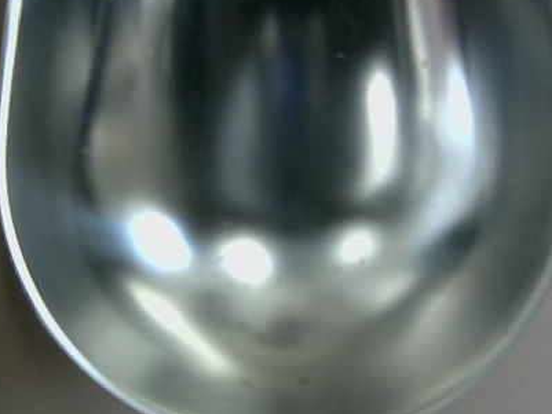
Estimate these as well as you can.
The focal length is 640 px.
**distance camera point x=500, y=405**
about 182 mm

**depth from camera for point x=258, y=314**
about 128 mm

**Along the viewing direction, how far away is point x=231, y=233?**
about 133 mm

